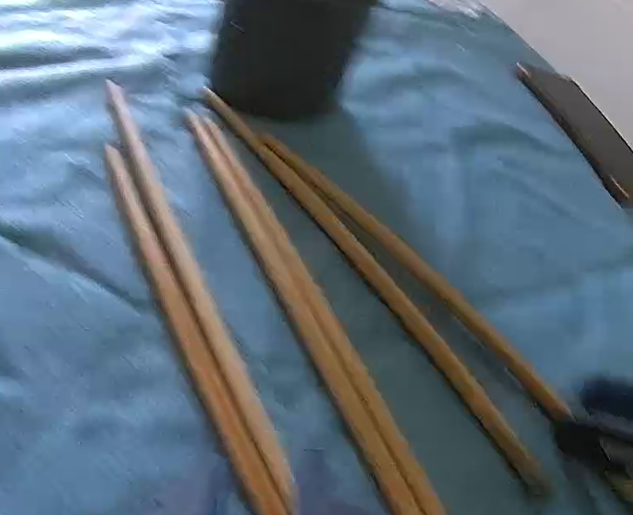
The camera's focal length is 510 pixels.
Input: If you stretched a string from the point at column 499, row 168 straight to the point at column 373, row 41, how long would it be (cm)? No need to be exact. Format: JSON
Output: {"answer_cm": 14}
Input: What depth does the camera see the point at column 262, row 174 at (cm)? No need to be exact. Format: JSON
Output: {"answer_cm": 23}
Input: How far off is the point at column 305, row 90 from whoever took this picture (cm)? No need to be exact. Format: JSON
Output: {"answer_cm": 25}
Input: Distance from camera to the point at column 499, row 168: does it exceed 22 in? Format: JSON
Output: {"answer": false}
